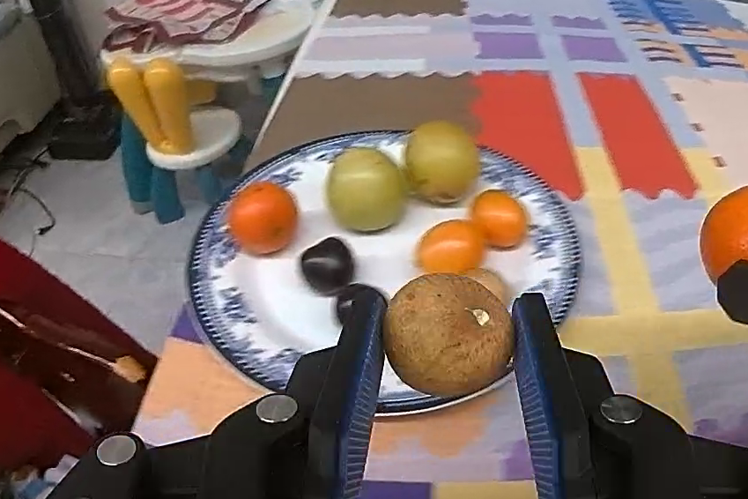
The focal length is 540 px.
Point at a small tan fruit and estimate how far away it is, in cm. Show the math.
Location: (446, 329)
Edges: (448, 274), (448, 396)
Size in the image = 396 - 274 = 122 px
Actual size ≈ 2.7 cm
Distance = focal length * actual size / size in the image = 540 * 2.7 / 122 = 12.0 cm
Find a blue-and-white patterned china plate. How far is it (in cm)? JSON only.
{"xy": [255, 305], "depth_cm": 26.3}
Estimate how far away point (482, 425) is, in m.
0.220
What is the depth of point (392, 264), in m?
0.294
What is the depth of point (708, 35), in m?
0.581
